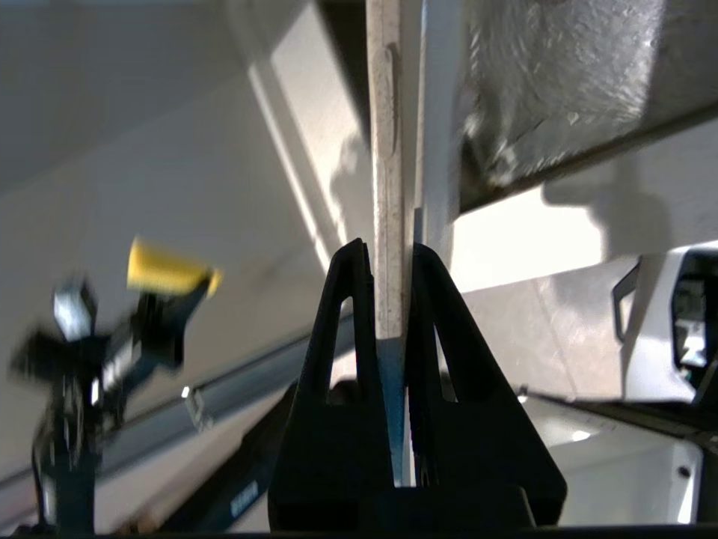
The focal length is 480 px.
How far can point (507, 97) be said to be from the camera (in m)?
0.813

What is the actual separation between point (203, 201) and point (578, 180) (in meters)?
0.585

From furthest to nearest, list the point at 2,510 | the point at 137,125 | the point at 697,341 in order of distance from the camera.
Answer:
the point at 697,341, the point at 137,125, the point at 2,510

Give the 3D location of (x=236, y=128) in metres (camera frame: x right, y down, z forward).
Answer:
(-0.228, -0.261, 0.883)

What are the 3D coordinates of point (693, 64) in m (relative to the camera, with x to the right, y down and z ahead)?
(0.289, -0.177, 0.429)

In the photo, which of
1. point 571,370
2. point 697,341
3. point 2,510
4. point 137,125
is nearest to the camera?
point 2,510

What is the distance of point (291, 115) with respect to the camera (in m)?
0.914

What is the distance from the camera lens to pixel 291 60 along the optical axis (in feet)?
2.853

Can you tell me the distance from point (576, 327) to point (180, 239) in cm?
122.9

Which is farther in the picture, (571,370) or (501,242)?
(571,370)

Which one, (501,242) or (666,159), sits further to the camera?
(501,242)

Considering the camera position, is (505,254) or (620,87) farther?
(505,254)

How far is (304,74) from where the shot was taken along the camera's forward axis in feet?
2.811

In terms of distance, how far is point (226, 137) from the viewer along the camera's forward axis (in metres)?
0.870

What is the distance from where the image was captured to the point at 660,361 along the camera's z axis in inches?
44.93

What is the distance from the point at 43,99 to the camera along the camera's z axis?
737 mm

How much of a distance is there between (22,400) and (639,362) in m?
1.270

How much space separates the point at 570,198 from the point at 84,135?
72.3 cm

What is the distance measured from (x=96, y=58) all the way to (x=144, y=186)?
231mm

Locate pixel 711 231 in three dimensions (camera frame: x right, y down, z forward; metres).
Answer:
(0.323, -0.035, 0.456)

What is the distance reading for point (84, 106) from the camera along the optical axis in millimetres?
764

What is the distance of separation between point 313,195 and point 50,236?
439mm

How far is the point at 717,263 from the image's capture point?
104.4 centimetres
